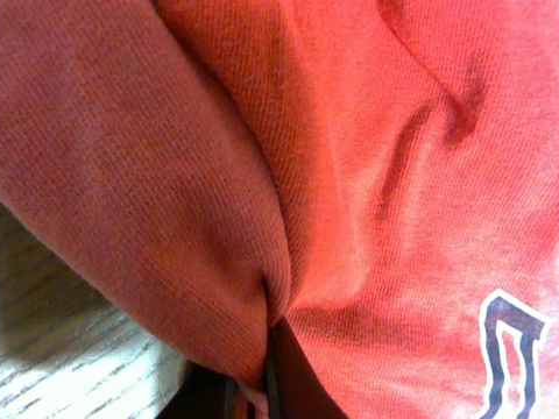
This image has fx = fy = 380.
sensor-to-point (77, 392) distance: 10.0 cm
point (372, 20) z distance from camera: 10.9 cm
point (355, 355) range from camera: 12.2 cm
3D dist point (448, 238) to point (355, 355): 5.1 cm
sensor-to-point (179, 79) distance: 8.3 cm
point (448, 238) depth: 13.3 cm
farther object (point (69, 352) | point (471, 207)): Point (471, 207)
distance between point (179, 79) and point (77, 392): 8.8 cm
